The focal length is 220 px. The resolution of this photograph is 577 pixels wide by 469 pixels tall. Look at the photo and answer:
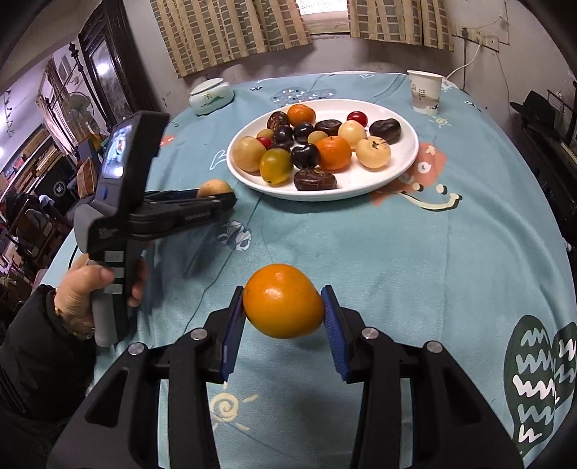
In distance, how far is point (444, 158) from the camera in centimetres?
20.7

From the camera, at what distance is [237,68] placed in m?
1.009

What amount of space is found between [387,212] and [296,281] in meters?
0.140

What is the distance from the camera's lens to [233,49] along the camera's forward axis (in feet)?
2.697

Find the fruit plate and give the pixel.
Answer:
[403,158]

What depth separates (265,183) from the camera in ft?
0.848

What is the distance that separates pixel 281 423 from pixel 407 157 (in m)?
0.282

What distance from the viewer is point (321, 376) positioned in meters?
0.132

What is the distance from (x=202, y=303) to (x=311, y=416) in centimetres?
13.5

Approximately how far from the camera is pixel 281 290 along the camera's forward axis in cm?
9.8

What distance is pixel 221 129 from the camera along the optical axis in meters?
0.423

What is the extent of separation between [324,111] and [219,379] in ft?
1.288

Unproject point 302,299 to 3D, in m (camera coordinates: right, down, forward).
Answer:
(0.007, 0.029, 0.098)

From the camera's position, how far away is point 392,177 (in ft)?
0.616

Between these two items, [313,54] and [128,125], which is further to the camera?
[313,54]

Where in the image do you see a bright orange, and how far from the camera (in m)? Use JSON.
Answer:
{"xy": [283, 305], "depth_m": 0.095}

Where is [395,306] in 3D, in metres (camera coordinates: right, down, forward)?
(0.084, 0.054, 0.150)

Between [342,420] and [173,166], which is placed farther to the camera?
[173,166]

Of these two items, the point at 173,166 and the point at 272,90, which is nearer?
the point at 173,166
